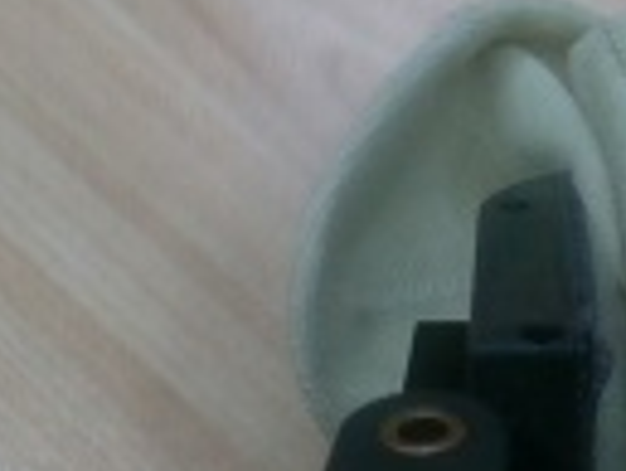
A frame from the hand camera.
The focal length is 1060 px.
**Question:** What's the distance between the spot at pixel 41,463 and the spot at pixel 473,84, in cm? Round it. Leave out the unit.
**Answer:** 6

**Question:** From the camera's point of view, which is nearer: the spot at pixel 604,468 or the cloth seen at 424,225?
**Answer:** spot at pixel 604,468

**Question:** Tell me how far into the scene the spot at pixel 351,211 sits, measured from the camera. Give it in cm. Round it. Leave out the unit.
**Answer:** 11

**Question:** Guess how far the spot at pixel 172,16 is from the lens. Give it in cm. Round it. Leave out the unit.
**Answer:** 15

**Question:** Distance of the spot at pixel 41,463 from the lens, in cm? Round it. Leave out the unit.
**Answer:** 13

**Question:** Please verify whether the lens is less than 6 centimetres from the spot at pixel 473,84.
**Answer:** no

